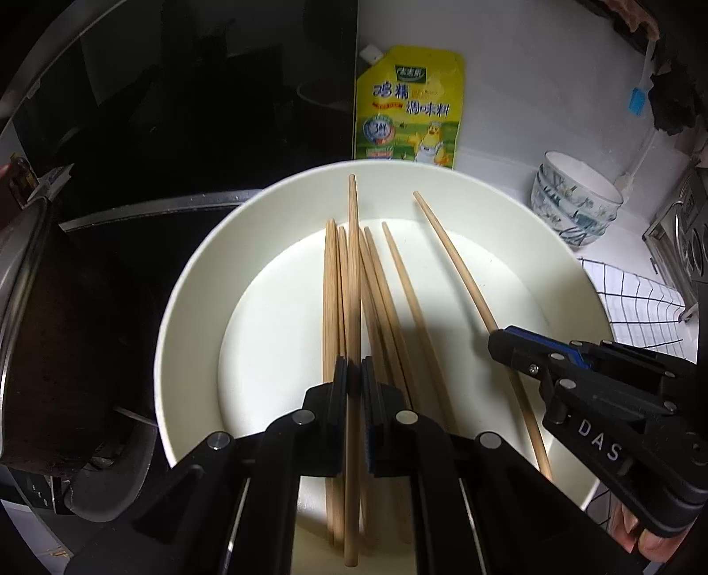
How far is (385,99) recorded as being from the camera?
23.6cm

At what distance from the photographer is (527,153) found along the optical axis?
11.22 inches

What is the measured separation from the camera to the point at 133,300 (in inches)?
8.14

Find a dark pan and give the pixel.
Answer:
(40, 319)

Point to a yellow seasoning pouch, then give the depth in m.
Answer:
[409, 106], 0.243 m

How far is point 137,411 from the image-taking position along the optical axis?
0.115 m

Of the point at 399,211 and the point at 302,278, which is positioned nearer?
the point at 302,278

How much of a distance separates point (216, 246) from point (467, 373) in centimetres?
18.7

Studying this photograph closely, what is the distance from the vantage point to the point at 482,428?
0.150 m

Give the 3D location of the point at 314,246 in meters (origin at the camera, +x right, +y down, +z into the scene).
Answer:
(-0.032, -0.041, 0.218)

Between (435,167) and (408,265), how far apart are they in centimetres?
8.6

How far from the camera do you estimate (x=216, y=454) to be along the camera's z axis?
0.058 meters

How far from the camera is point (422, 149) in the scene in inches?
10.85

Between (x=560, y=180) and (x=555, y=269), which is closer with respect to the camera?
(x=555, y=269)

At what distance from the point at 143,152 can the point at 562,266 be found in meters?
0.448

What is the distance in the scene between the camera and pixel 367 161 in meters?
0.194

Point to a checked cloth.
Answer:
(633, 305)

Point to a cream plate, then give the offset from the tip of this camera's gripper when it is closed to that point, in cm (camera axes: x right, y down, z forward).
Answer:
(195, 283), offset (-9.4, -4.2, 1.1)

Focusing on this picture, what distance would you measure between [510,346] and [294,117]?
0.250m

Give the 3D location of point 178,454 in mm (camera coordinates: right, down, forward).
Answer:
(-81, 73, 89)
